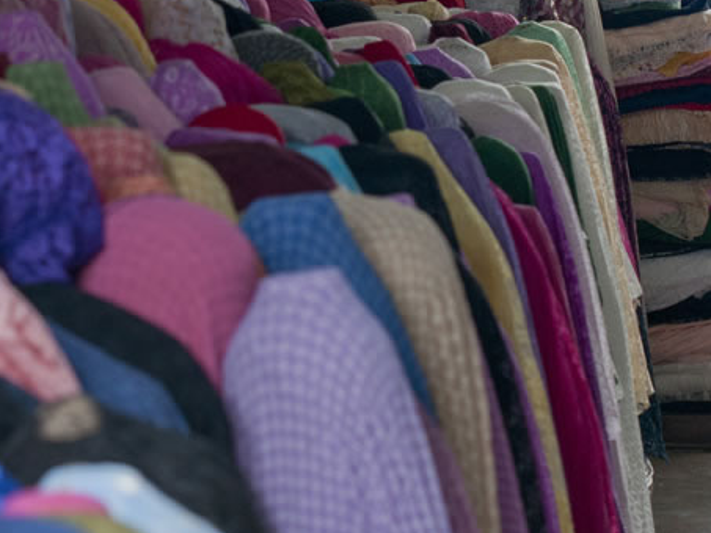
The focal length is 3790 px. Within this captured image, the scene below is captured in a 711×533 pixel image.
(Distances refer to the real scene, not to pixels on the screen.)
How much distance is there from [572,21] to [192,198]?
7241 mm

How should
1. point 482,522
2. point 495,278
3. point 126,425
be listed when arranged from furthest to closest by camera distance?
point 495,278 → point 482,522 → point 126,425

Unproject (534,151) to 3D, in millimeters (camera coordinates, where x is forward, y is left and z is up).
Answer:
(4554, -215, 139)

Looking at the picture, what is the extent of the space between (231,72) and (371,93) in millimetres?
211

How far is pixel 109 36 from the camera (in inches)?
155

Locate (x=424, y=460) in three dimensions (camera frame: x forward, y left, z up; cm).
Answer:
(208, -4, -11)

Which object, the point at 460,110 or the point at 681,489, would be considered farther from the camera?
the point at 681,489

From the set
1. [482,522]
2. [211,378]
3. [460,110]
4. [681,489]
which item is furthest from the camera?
[681,489]

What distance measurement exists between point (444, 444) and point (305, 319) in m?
0.25

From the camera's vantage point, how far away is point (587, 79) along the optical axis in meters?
7.42

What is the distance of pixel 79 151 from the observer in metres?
2.47

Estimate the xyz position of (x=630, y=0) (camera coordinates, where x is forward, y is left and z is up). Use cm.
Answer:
(1057, -77, 74)

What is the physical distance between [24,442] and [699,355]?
9377 millimetres

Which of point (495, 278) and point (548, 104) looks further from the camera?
point (548, 104)

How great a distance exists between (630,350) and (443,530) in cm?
340

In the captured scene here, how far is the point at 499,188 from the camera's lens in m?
4.10

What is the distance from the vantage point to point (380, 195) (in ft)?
10.3

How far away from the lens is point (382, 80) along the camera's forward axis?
4.21m

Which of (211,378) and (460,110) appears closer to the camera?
(211,378)

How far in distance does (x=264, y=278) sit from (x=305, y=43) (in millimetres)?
2298

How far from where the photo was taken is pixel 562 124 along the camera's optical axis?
545cm

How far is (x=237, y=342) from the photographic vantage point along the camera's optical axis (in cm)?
208

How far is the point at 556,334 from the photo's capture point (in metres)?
3.70
